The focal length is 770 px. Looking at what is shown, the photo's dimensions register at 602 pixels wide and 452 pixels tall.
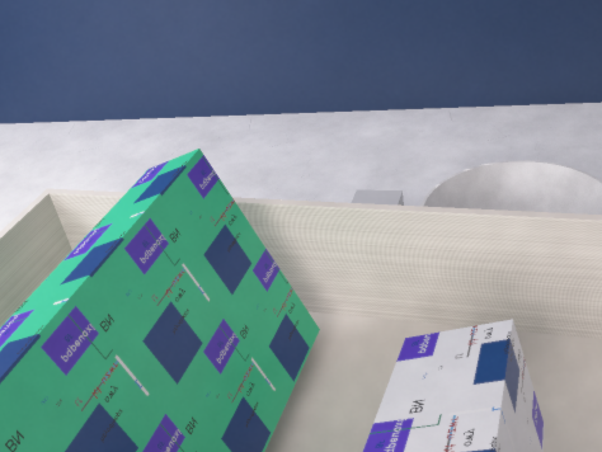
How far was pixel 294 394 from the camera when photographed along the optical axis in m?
0.623

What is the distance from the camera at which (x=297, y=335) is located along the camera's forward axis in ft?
2.049

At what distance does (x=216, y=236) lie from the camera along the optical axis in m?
0.573

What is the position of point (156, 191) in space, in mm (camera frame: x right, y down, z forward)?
(-100, -24, 545)

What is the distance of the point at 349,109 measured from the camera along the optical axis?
1049 millimetres

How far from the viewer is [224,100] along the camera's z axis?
108.7cm

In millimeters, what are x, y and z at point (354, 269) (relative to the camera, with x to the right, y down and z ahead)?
(46, 38, 660)

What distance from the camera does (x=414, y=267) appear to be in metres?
0.637

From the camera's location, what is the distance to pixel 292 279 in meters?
0.691

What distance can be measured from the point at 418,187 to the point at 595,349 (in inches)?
12.20

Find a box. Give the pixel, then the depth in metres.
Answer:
(113, 413), 0.453 metres

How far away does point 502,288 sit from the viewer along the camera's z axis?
62.0 cm
